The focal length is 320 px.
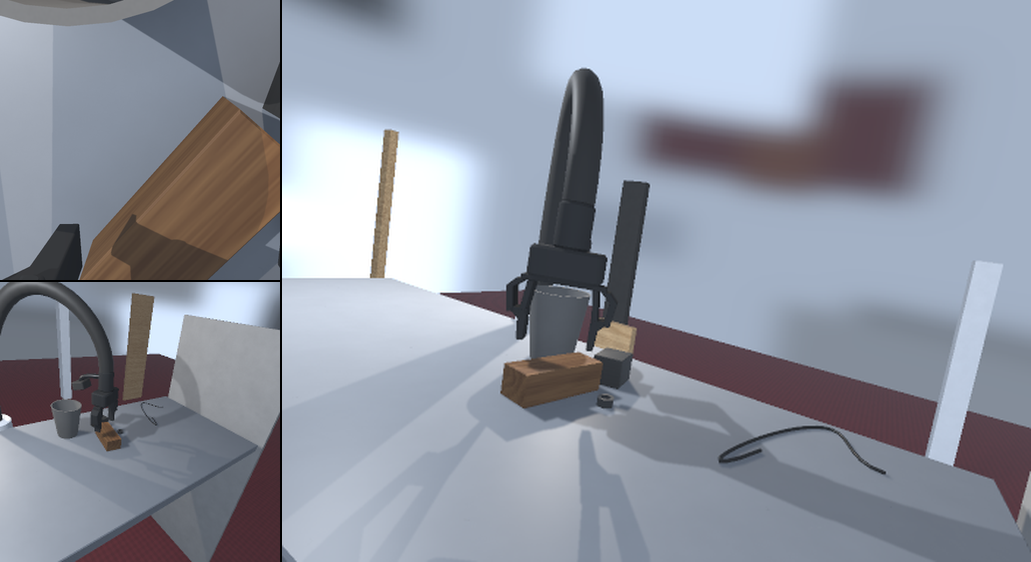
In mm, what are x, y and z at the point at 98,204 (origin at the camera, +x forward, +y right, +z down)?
(186, -24, 38)

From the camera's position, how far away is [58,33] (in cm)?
16.1

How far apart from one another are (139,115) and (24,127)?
63mm

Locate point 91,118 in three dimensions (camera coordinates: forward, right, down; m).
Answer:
(0.172, -0.026, -0.012)

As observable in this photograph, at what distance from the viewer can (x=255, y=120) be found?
167 millimetres

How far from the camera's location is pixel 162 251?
0.149m

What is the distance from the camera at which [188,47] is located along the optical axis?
0.521 ft

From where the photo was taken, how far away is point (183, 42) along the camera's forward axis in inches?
6.23

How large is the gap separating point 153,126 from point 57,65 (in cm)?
5.9

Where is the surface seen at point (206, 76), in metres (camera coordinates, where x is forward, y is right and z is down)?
(0.162, 0.035, -0.033)

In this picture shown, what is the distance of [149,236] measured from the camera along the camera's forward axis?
0.147 m

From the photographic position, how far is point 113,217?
0.611ft

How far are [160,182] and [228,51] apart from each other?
0.074 meters

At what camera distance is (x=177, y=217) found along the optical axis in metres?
0.143

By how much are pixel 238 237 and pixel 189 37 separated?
0.099 meters

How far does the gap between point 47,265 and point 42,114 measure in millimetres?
94

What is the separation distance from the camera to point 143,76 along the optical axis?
16.4cm
